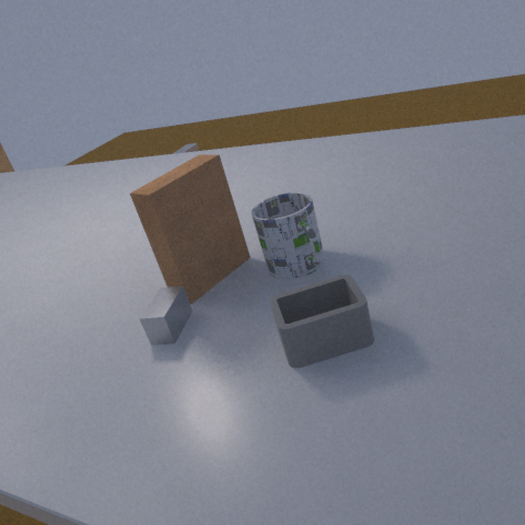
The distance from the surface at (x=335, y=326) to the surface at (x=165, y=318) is 0.217 meters.
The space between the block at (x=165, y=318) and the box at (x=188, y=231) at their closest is 0.016 meters.
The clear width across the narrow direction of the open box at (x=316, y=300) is 0.053 meters.
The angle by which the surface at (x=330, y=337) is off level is 90 deg.
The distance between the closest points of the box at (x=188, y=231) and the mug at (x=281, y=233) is 0.043 meters.
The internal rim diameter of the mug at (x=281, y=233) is 0.078 meters.
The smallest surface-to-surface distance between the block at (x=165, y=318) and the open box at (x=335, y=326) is 0.138 meters.
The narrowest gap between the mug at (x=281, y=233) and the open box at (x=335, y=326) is 0.080 meters.
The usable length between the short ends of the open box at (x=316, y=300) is 0.080 meters.
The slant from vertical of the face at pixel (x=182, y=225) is 0 deg.
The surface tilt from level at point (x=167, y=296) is 1 deg.
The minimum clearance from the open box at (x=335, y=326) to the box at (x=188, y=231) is 0.168 meters.
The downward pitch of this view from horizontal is 28 deg.
